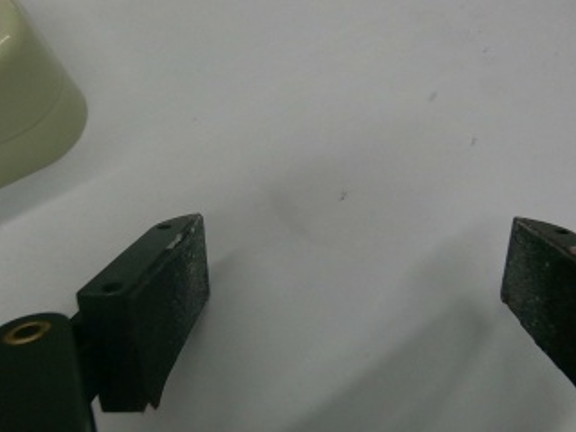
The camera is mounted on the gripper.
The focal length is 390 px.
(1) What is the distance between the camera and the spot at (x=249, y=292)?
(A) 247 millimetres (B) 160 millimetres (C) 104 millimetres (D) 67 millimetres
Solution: C
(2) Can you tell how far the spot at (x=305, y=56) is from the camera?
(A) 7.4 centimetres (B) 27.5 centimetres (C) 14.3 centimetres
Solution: C
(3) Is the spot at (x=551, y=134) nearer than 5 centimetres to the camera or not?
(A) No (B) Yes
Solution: A
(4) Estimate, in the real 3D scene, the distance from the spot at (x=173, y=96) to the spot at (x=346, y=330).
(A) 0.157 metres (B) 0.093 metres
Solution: B
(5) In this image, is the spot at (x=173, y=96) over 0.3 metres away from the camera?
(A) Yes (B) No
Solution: B
